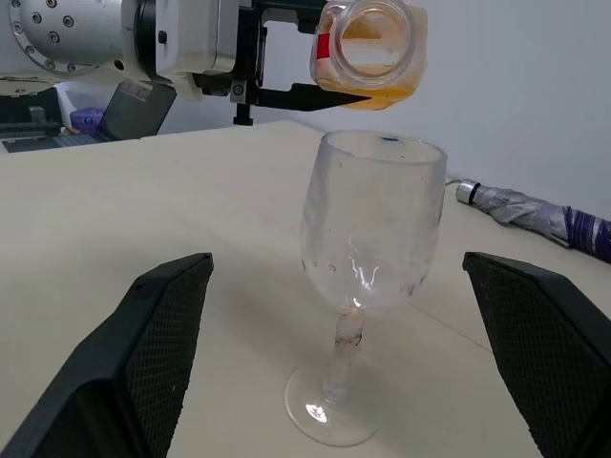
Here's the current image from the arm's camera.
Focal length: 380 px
camera range gap the spot at pixel x=416, y=390 over the orange drink at x=382, y=87: 8 centimeters
3D distance between the orange drink at x=382, y=87 and the spot at pixel x=178, y=328: 16 centimeters
the spot at pixel x=146, y=402 vs the spot at pixel x=294, y=405 closest: the spot at pixel x=146, y=402
Euclidean the spot at pixel x=276, y=369–the spot at pixel x=294, y=405: 3 centimeters
depth offset the spot at pixel x=276, y=369 relative to the spot at pixel x=404, y=92: 8 centimeters
distance to the spot at pixel x=61, y=34 minus distance to the spot at pixel x=178, y=328: 15 centimeters
